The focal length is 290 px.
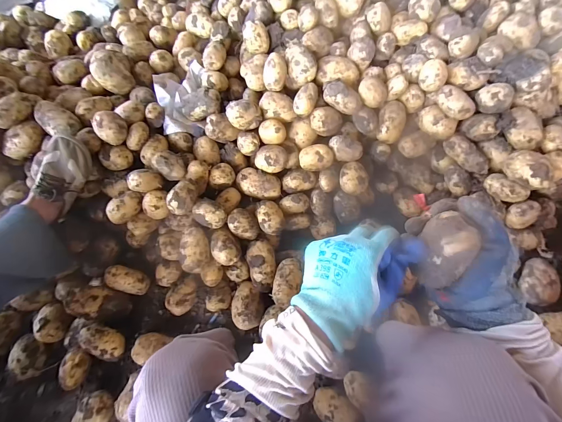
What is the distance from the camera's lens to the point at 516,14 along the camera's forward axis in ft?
2.483

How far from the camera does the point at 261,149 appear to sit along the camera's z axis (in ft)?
2.628

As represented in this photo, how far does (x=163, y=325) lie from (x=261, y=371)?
583 mm

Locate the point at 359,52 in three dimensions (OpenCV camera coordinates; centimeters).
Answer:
(21.1, -42.7, 78.3)

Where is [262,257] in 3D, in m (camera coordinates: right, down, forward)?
(-0.047, 0.119, 0.749)

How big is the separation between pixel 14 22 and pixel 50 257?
41.27 inches

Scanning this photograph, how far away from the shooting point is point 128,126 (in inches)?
29.48

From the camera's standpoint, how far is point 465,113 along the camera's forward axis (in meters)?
0.707

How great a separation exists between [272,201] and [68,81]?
69.6 cm

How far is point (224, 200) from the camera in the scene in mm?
780

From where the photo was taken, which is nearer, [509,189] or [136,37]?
[509,189]

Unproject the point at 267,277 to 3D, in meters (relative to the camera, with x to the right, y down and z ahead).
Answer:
(-0.034, 0.167, 0.729)

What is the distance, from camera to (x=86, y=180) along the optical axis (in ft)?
2.529

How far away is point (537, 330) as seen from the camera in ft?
0.918

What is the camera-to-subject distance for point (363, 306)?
0.910 feet

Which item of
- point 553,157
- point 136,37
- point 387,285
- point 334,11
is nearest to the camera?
point 387,285

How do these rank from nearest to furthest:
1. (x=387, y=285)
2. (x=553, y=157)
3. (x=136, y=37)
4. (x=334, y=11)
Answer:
1. (x=387, y=285)
2. (x=553, y=157)
3. (x=334, y=11)
4. (x=136, y=37)

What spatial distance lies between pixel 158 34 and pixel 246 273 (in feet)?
2.843

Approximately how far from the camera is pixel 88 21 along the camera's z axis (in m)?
1.141

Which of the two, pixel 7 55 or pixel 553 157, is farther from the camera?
pixel 7 55

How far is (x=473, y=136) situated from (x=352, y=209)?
36.2 cm

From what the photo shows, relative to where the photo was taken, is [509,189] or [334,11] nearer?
[509,189]

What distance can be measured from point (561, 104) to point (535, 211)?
0.332m
